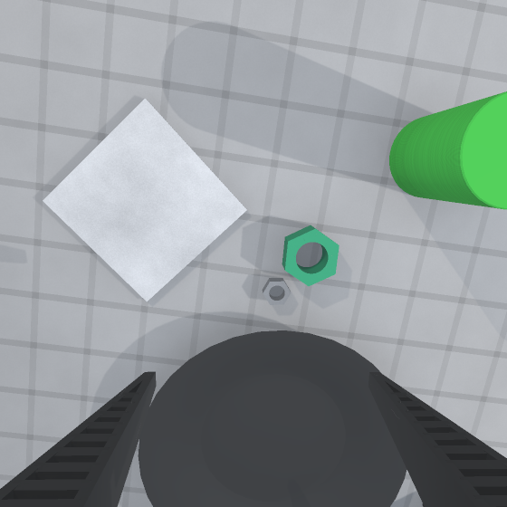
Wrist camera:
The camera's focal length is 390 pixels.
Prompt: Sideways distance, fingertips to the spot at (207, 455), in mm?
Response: Roughly 35 mm left.

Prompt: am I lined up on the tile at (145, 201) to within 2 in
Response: no

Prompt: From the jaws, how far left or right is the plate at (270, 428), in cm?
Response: Roughly 1.1 cm right.

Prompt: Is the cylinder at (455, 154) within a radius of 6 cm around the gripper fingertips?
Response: no

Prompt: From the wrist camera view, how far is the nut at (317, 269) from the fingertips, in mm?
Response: My estimate: 102 mm.

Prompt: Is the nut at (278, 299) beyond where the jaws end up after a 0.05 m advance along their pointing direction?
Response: yes

